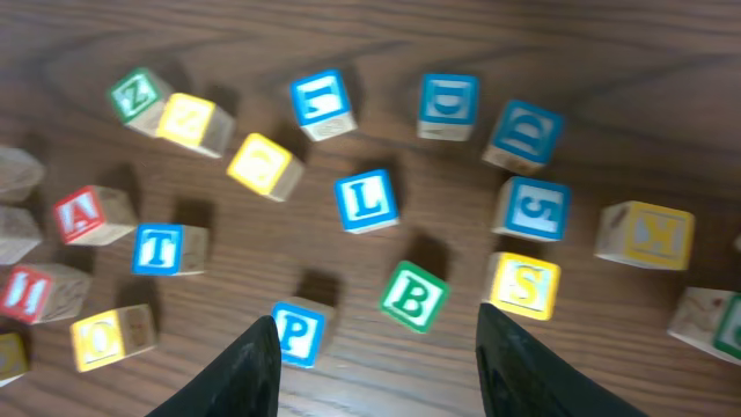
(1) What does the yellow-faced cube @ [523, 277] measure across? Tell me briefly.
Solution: 34 millimeters wide.
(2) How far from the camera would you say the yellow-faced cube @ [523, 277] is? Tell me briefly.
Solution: Roughly 197 millimeters.
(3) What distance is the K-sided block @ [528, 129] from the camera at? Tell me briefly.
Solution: Close to 208 millimeters.
